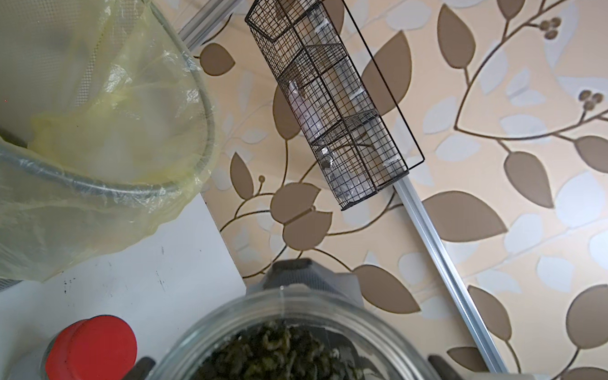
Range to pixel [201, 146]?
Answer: 30.3 centimeters
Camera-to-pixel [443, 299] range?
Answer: 61.7 centimeters
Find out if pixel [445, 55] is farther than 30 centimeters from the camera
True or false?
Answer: true
